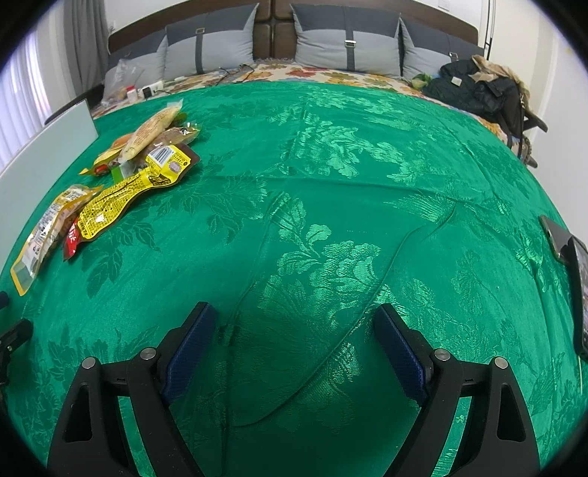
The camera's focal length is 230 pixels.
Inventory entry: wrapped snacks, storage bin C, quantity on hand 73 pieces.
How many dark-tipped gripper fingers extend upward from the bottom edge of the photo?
Two gripper fingers extend upward from the bottom edge.
Which of pixel (127,210) and pixel (432,238) is the camera farther from?
Pixel (127,210).
Please determine whether pixel (291,192) is closer to the camera than pixel (241,308). (Y/N)
N.
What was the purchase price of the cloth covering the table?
The photo cannot show its price.
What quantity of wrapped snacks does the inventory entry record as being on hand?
The inventory entry records 73 pieces on hand.
Which of these is closer to the viewer: pixel (140,361) or pixel (435,224)?
Pixel (140,361).
Which is nearer to the camera, would you say: pixel (295,219) or the green patterned cloth at (333,177)?
Pixel (295,219).
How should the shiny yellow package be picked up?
It should be grasped gently around its middle so that the wrapper and its contents are not crushed.
